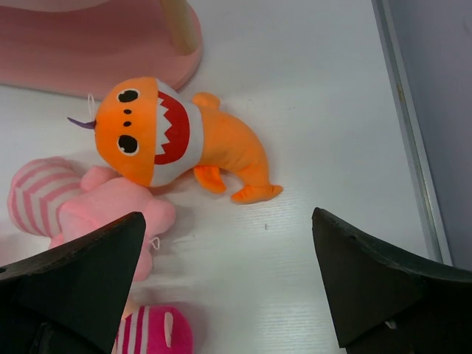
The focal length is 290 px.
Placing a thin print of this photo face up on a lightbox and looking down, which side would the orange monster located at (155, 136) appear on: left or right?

left

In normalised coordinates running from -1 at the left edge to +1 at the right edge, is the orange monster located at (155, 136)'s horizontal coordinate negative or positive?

negative

